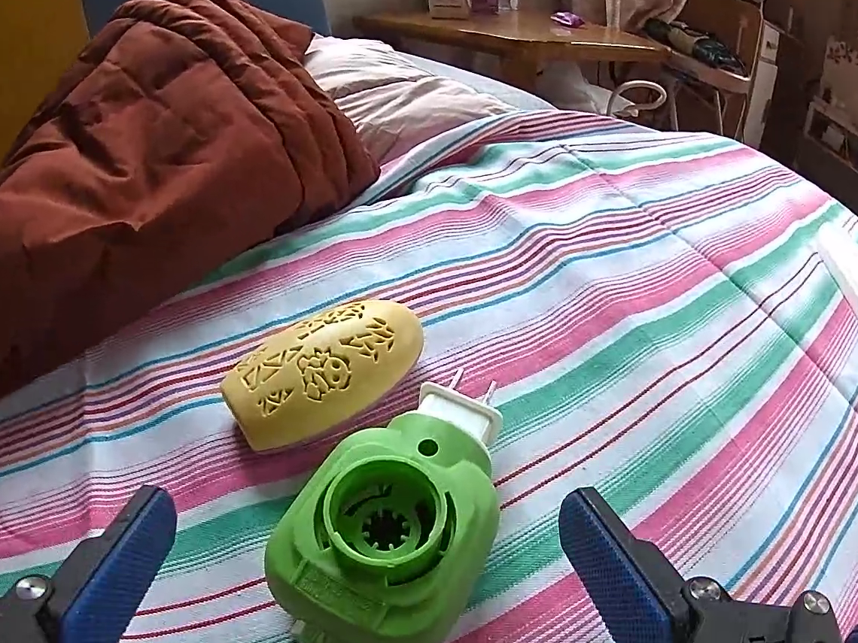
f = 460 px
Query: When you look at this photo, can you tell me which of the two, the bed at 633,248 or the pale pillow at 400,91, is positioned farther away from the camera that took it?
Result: pale pillow
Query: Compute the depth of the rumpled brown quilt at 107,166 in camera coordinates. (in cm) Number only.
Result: 20.4
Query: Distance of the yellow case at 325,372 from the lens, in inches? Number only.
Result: 5.7
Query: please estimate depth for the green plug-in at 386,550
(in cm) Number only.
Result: 9.6
